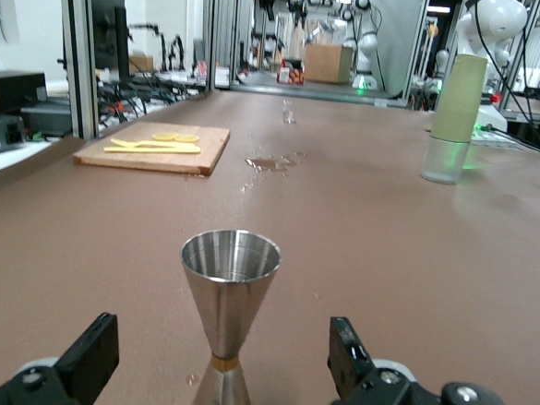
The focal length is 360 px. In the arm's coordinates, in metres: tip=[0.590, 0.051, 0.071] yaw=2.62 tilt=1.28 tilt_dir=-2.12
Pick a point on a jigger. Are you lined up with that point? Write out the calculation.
Jigger: at (230, 303)
Where the gripper would land if lowered vertically: (225, 322)
Error right in the picture ≈ 0.002 m
Error up in the picture ≈ -0.002 m
Picture right, in the arm's axes = (cos(yaw), sin(yaw)) = (cos(2.62), sin(2.62)) = (-0.867, 0.498)
Picture up, in the arm's axes = (-sin(yaw), cos(yaw)) = (-0.498, -0.867)
Move = error right × picture right + error up × picture up = 0.002 × (-0.867, 0.498) + (-0.002) × (-0.498, -0.867) = (-0.001, 0.003) m
Goal = tip + move = (0.590, 0.051) + (-0.001, 0.003) = (0.589, 0.054) m
Length of the move = √((-0.001)² + 0.003²) = 0.003 m
Lined up (within 0.02 m)? 0.003 < 0.02, so yes
